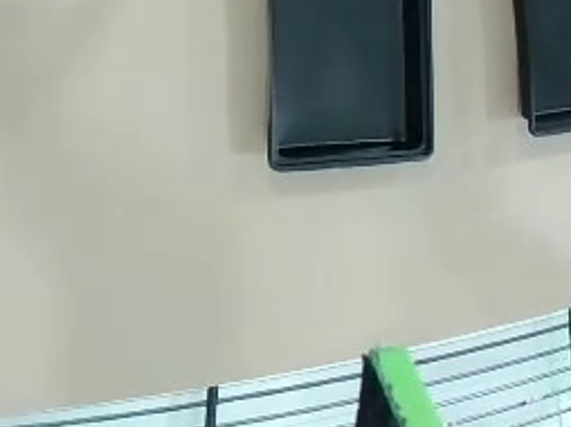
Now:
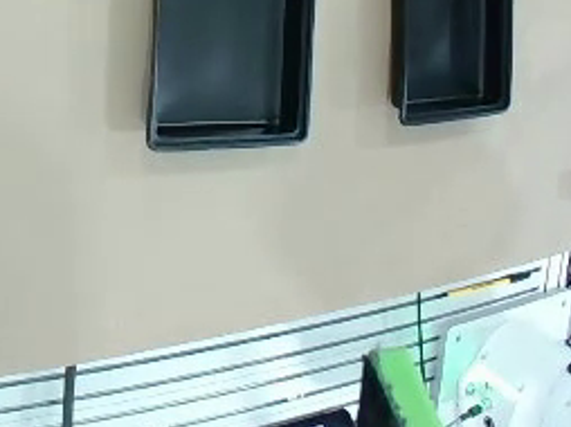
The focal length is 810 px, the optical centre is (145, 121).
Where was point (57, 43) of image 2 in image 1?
[177, 72]
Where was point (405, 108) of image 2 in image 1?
[534, 119]
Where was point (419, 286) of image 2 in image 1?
[561, 305]
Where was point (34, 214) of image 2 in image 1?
[164, 238]
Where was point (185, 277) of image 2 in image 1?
[317, 298]
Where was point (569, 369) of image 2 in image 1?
out of view
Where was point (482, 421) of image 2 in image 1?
out of view
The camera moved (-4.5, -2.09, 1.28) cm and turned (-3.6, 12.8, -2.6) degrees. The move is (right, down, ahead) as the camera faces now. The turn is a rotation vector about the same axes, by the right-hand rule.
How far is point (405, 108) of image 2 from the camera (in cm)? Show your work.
Same point in image 1: (534, 119)
Lens distortion: too large to triangulate
Depth ≈ 68.1 cm
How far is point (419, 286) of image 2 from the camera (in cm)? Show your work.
Same point in image 1: (561, 305)
Lens distortion: too large to triangulate
Depth ≈ 76.0 cm
